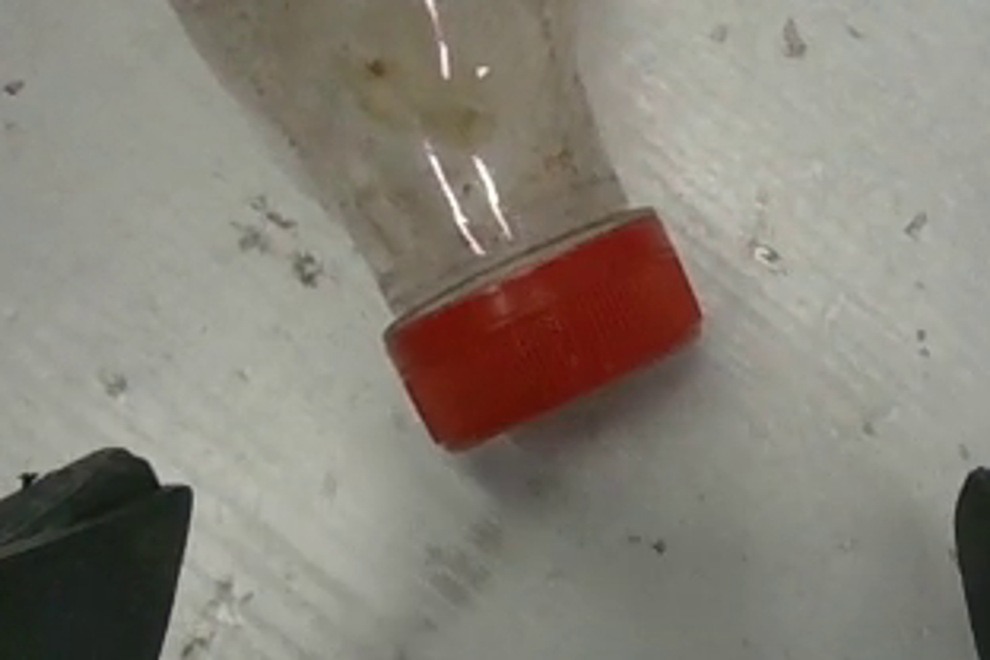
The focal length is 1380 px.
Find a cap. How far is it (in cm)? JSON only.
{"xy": [515, 350], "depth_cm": 16.6}
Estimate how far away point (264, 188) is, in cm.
21.2
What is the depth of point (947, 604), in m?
0.197
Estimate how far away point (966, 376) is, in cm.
20.0
